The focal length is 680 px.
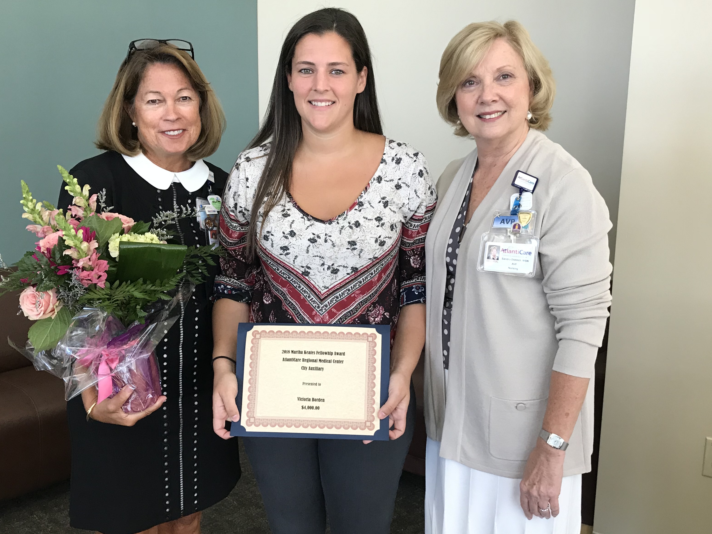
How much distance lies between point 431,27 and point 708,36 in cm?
178

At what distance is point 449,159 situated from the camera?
370cm

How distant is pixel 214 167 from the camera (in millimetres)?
1968

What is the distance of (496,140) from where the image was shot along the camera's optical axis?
160 cm

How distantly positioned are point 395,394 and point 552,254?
447 mm

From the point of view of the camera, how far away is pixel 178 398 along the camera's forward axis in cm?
175

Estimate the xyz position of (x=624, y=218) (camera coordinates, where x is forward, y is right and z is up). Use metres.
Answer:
(2.37, 0.92, 0.17)

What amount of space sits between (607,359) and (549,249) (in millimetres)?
1170

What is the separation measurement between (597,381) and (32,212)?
2171 mm

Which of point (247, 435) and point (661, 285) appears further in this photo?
point (661, 285)

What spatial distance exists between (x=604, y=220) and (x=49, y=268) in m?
1.17

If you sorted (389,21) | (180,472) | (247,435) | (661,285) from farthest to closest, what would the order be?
(389,21) → (661,285) → (180,472) → (247,435)

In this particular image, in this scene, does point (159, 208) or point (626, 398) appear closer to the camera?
point (159, 208)

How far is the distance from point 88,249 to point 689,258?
1863 millimetres

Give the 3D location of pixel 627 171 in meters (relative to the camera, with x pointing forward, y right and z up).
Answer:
(2.33, 0.92, 0.32)

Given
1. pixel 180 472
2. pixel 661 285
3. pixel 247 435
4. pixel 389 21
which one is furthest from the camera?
pixel 389 21

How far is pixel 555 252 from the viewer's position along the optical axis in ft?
4.73

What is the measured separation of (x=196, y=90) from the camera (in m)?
1.84

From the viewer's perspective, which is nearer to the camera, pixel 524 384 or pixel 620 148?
pixel 524 384

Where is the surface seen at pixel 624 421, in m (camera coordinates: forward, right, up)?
(2.46, 0.96, -0.55)

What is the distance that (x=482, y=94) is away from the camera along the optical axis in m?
1.56

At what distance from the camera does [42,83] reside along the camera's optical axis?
10.9 ft

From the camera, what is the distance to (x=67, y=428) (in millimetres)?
2937
